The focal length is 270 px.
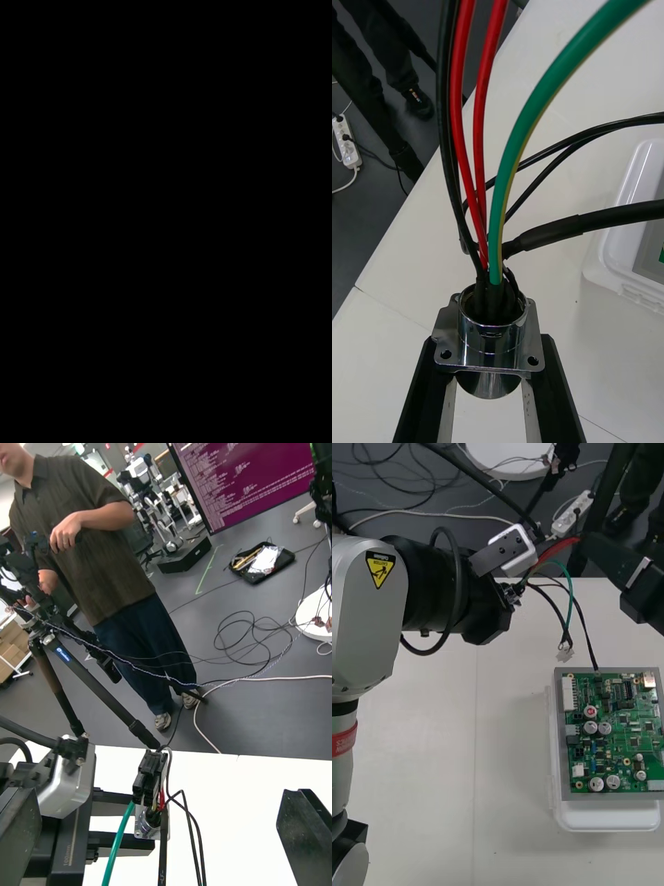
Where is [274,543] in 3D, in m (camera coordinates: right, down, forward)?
(1.204, -1.314, 2.898)

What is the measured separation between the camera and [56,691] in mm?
1103

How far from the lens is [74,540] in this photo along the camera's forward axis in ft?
3.172

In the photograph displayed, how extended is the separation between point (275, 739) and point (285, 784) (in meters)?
0.970

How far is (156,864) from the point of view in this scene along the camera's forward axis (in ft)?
1.484

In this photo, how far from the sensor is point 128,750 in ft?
2.325

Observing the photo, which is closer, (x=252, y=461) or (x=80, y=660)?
(x=252, y=461)

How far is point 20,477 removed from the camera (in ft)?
3.585

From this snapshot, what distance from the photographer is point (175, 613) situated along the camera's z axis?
299.8cm

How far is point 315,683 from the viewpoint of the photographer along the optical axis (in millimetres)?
1421

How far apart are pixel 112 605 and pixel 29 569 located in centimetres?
57.5

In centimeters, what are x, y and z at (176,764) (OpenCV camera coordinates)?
(3.1, 21.6, 58.7)

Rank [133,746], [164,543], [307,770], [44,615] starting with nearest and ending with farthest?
1. [307,770]
2. [44,615]
3. [133,746]
4. [164,543]

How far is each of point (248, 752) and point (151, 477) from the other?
3728 millimetres

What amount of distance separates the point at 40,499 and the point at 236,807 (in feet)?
4.272

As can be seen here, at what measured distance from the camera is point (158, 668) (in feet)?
5.428

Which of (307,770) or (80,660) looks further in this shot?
(80,660)

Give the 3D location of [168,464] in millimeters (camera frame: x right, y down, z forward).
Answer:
(88, -2821, 3769)

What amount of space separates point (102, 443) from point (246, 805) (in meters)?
5.795

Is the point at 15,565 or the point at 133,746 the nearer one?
the point at 15,565

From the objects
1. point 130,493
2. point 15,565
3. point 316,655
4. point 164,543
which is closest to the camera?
point 15,565

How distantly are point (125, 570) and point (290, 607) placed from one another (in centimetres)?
130.7

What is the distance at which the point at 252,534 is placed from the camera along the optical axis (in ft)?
11.195
